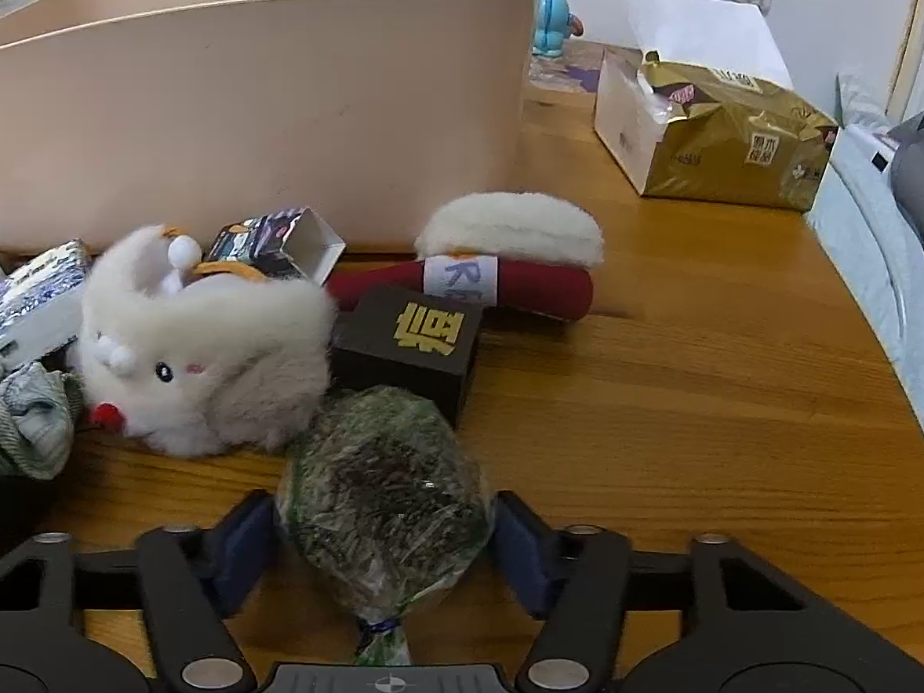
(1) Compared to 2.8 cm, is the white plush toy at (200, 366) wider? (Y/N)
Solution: Y
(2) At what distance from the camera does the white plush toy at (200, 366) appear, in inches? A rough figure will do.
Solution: approximately 6 in
